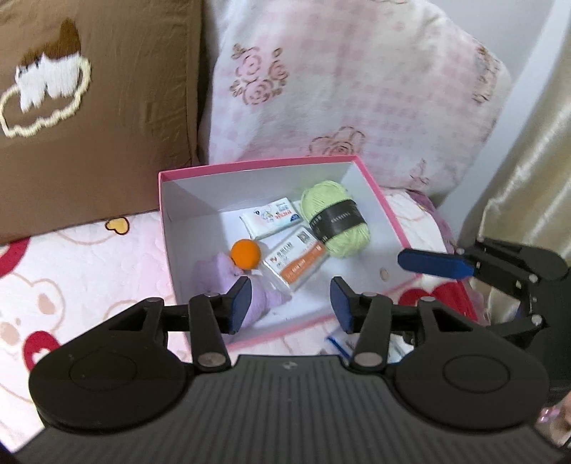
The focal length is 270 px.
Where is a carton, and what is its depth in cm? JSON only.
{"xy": [296, 262], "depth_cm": 35.3}
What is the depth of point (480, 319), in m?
0.402
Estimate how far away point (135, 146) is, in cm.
26.4
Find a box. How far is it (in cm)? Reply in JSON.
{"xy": [387, 214], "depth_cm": 35.4}
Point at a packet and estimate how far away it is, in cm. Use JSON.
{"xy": [337, 342], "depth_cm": 32.6}
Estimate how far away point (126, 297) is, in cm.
29.0
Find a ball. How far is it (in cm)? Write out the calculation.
Position in the image: (244, 253)
Edge pixels: (229, 255), (261, 255)
Span in the image = 261 - 229 = 32 px
Actual span ≈ 4.1 cm
Distance = focal length × actual span / span in the image = 270 × 4.1 / 32 = 34.6 cm
